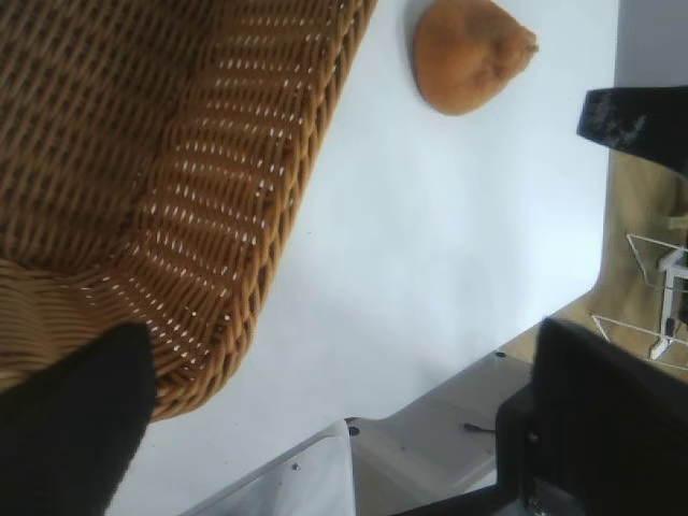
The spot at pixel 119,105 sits 0.257 meters from the camera.
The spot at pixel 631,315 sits 3.189 meters from the camera.
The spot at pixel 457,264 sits 0.501 meters from the camera.
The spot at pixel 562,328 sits 0.113 meters from the camera.
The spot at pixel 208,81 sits 0.275 meters from the camera.
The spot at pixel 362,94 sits 0.384 meters from the camera.
